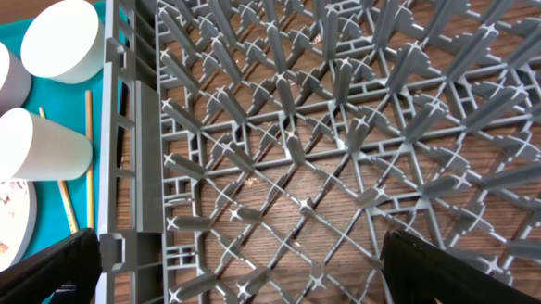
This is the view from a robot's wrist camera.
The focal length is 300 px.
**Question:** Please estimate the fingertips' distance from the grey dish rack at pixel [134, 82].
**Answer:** Measured at the fingertips, my distance to the grey dish rack at pixel [134, 82] is 273 mm.

